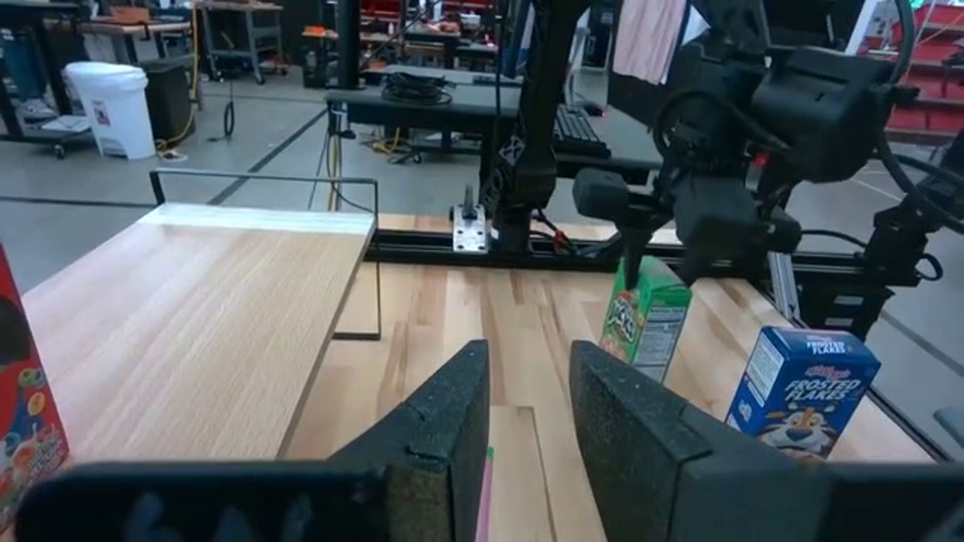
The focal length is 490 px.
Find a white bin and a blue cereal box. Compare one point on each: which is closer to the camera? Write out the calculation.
White bin: at (109, 83), depth ≈ 316.4 cm
Blue cereal box: at (811, 368), depth ≈ 36.1 cm
Depths: 36.1 < 316.4
Answer: blue cereal box
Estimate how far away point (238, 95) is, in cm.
512.8
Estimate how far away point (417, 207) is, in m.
3.111
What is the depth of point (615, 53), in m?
6.125
